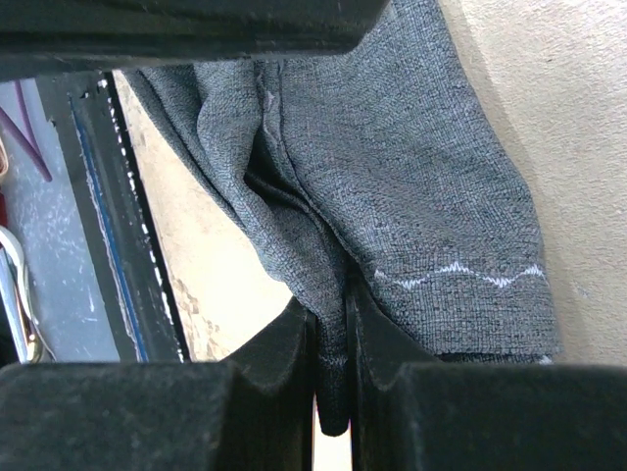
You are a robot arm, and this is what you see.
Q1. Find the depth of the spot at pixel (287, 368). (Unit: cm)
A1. 7.3cm

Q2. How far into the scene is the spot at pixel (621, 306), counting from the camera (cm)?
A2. 11.2cm

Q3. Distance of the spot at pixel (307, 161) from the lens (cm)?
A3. 13.7cm

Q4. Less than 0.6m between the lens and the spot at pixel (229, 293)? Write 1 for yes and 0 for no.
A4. 1

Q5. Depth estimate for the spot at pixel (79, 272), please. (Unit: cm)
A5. 41.6cm

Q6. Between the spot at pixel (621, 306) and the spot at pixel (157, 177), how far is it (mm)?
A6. 266mm

